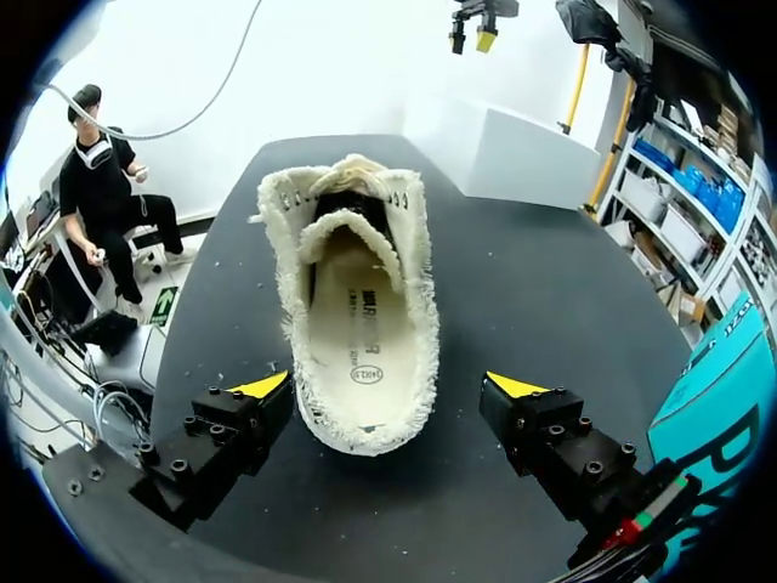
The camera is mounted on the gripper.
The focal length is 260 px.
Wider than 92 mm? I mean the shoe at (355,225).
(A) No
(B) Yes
(A)
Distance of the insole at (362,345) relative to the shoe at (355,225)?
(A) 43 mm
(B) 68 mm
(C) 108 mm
(B)
